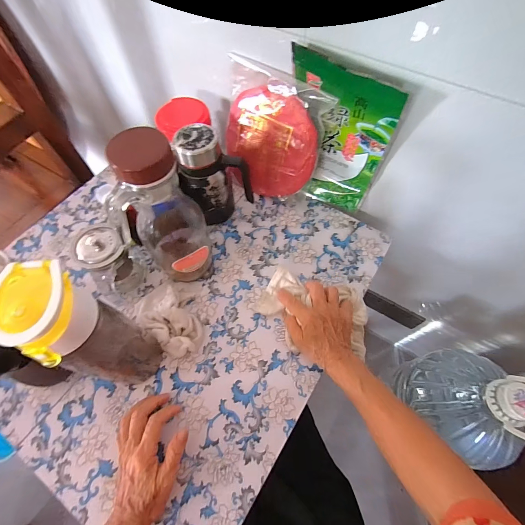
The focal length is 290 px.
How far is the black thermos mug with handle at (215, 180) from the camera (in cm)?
50.2
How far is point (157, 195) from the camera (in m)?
0.361
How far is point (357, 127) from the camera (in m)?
0.477
